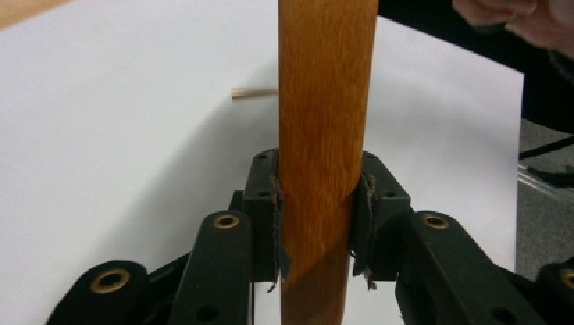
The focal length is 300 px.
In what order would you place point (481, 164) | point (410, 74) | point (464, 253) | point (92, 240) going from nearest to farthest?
point (464, 253) → point (92, 240) → point (481, 164) → point (410, 74)

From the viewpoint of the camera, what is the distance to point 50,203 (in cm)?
20.2

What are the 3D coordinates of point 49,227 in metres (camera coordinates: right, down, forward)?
(-0.154, 0.042, 0.192)

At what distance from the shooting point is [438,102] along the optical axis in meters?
0.330

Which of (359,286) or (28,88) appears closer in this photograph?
(359,286)

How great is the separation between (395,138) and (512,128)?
0.142 m

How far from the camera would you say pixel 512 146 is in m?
0.303

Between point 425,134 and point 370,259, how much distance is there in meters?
0.252

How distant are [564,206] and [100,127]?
145.9 centimetres

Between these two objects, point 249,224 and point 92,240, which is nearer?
point 249,224

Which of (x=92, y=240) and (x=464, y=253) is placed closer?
(x=464, y=253)

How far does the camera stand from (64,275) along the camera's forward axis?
0.582 ft

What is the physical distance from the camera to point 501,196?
0.262 meters

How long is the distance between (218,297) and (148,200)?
7.27 inches

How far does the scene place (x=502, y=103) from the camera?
346 mm

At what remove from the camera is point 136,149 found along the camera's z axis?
0.778 ft

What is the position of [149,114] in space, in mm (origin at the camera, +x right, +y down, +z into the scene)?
(-119, -41, 260)

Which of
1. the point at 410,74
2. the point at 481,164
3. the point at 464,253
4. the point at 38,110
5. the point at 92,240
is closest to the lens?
the point at 464,253

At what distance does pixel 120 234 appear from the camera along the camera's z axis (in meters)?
0.197

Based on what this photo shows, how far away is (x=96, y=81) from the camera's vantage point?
0.898 feet

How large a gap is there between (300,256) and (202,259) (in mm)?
36

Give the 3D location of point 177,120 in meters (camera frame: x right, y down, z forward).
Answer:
(-0.095, -0.037, 0.260)
